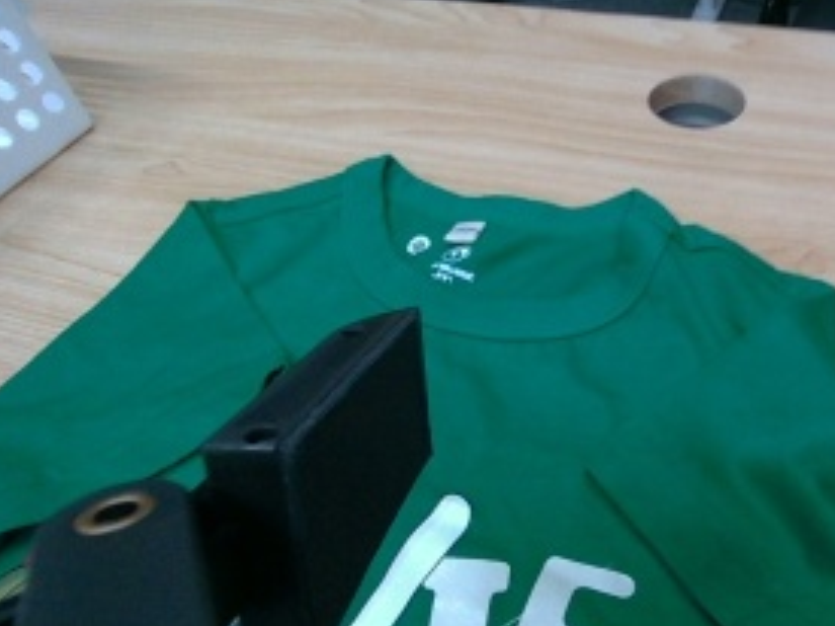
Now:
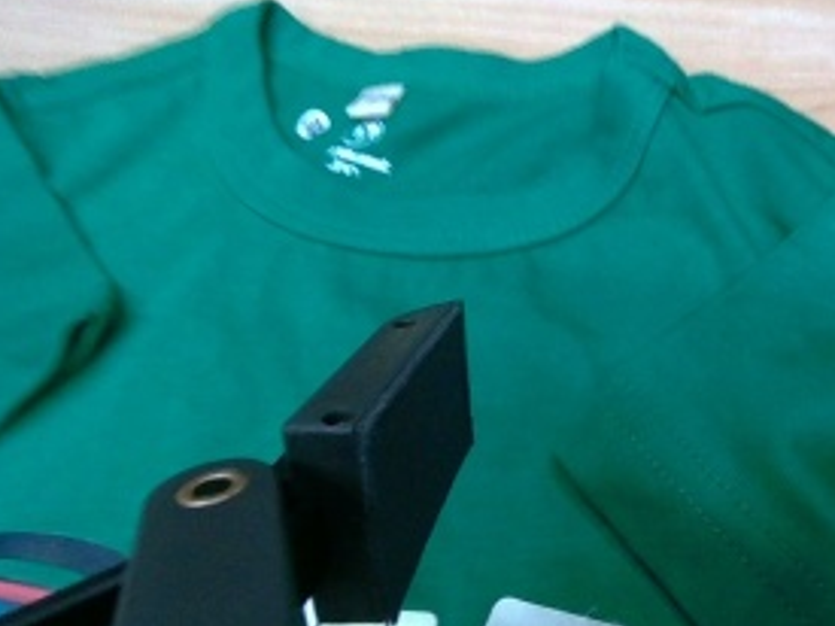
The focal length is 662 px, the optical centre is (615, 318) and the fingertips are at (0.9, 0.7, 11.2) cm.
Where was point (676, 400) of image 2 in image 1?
[667, 437]
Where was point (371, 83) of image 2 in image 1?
[462, 219]
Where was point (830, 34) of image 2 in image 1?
[781, 200]
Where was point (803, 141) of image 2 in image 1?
[755, 274]
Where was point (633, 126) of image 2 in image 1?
[643, 258]
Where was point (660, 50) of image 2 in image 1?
[663, 207]
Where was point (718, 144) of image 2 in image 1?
[699, 273]
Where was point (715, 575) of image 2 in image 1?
[687, 544]
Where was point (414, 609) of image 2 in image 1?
[496, 560]
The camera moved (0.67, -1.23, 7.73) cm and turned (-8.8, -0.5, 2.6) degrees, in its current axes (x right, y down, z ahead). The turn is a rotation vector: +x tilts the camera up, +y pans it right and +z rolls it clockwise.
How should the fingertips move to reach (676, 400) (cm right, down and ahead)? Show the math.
In image 1: (667, 437)
Lens distortion: small
With the camera's turn undone = (667, 437) rotated by (8.8, 0.5, -2.6) degrees = (675, 332)
Parallax in y = 332 - 400 = -68 px
Pixels from centre = 332 - 318 = 14 px
Depth = (focal length · move down - pixels from centre · move ahead) / parallax = (662 · (-1.23) - 14 · 7.73) / (-68) = (-814.26 - 108.22) / (-68) = -922.48 / (-68) = 13.6 cm
Right of the camera = (x - centre x) · depth / focal length = (676 - 615) · 13.6 / 662 = 1.3 cm
Down from the camera = (y - centre y) · depth / focal length = (400 - 318) · 13.6 / 662 = 1.7 cm
Offset = (right, down, depth) - fingertips = (1.3, 1.7, 13.6) - (0.9, 0.7, 11.2) = (0.4, 1.0, 2.4) cm
Would the fingertips close on that exact spot? no
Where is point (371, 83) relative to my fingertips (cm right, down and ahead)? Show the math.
In image 1: (462, 219)
Lens distortion: small
With the camera's turn undone = (462, 219) rotated by (8.8, 0.5, -2.6) degrees = (456, 119)
Parallax in x = 456 - 371 = 85 px
Pixels from centre = 456 - 615 = -159 px
Depth = (focal length · move right - pixels from centre · move ahead) / parallax = (662 · 0.67 - (-159) · 7.73) / 85 = (443.54 - (-1229.07)) / 85 = 1672.61 / 85 = 19.7 cm
Right of the camera = (x - centre x) · depth / focal length = (371 - 615) · 19.7 / 662 = -7.3 cm
Down from the camera = (y - centre y) · depth / focal length = (83 - 318) · 19.7 / 662 = -7.0 cm
Offset = (right, down, depth) - fingertips = (-7.3, -7.0, 19.7) - (0.9, 0.7, 11.2) = (-8.2, -7.7, 8.5) cm
Would the fingertips close on that exact spot? no
